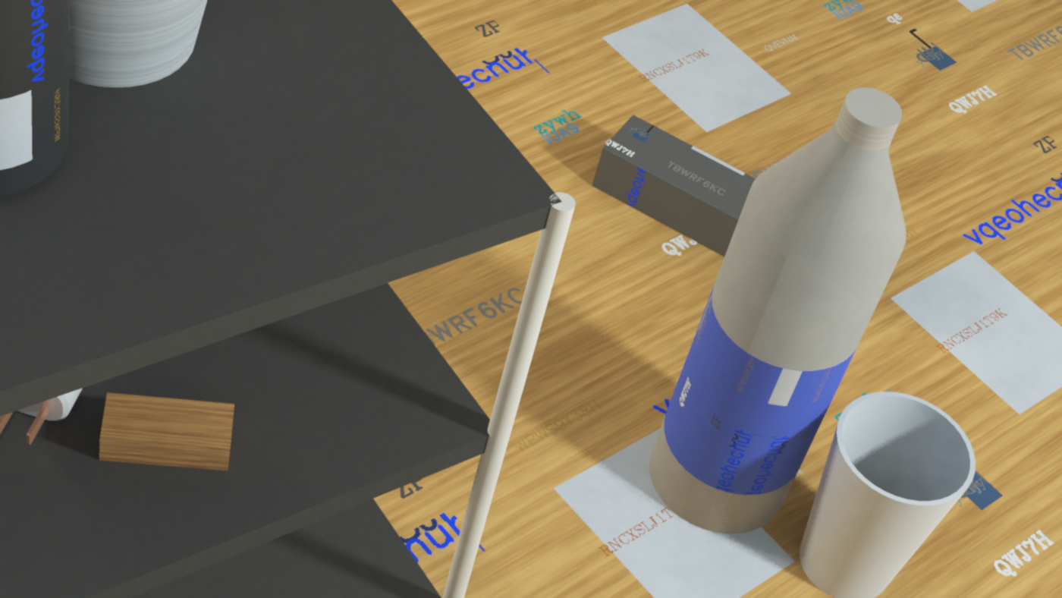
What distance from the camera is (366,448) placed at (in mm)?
768

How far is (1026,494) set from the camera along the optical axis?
3.955 feet

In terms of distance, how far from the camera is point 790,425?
106.4cm

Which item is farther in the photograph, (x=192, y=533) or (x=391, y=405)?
(x=391, y=405)

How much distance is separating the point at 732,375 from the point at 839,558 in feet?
0.447

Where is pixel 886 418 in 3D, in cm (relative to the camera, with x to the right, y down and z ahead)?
(21.0, 7.0, 109.5)

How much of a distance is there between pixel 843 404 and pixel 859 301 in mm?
248

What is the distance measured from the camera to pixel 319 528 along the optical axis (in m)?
0.903

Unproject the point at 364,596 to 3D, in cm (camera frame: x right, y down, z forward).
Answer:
(-7.9, 14.1, 88.2)

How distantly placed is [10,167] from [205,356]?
0.591 ft

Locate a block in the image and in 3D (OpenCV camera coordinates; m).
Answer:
[166,432], at (-0.145, 0.053, 0.737)

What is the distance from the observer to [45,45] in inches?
23.53

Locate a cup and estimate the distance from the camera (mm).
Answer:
(868,518), 1051 mm

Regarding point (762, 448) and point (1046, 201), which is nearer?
point (762, 448)

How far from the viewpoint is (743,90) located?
1.434 meters

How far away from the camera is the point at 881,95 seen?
3.124ft

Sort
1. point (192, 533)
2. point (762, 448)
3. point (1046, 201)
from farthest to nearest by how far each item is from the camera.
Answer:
point (1046, 201) → point (762, 448) → point (192, 533)

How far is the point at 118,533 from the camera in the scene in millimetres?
717

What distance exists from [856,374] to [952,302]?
0.114 m
